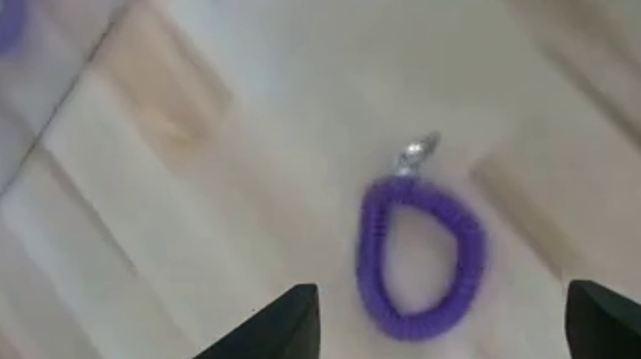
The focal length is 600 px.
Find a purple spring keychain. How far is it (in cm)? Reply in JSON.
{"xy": [398, 189], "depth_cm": 19.8}
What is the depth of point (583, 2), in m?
0.172
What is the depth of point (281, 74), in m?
0.214
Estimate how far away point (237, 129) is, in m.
0.223
